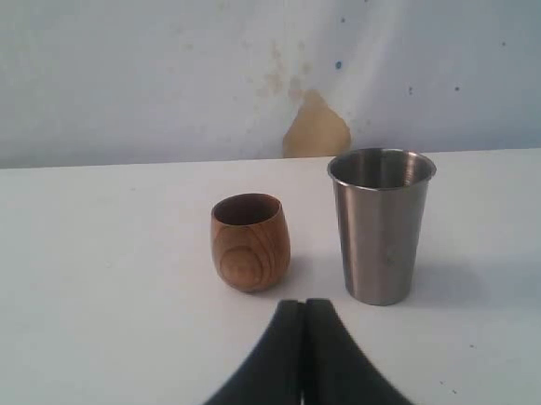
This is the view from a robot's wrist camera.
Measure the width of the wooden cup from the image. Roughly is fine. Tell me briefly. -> I'd estimate 7 centimeters.
